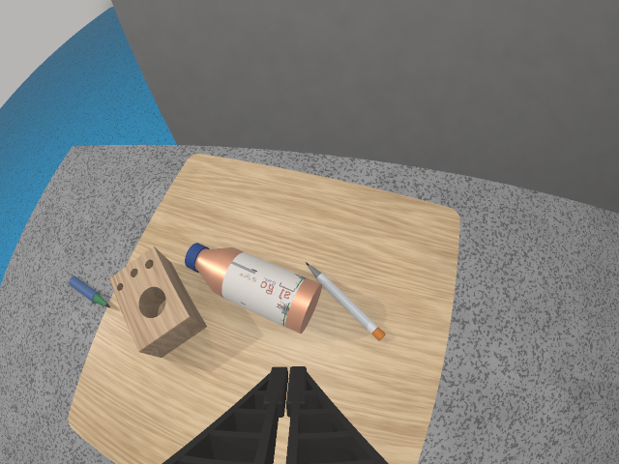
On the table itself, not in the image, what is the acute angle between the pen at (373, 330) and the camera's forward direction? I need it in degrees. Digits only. 38
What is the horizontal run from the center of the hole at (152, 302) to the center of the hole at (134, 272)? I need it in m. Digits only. 0.044
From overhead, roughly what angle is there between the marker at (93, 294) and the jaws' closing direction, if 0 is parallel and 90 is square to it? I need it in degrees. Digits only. 22
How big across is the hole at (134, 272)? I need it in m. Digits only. 0.010
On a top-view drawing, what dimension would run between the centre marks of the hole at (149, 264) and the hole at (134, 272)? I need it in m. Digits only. 0.021
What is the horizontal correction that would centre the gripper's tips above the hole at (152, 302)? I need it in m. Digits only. 0.167
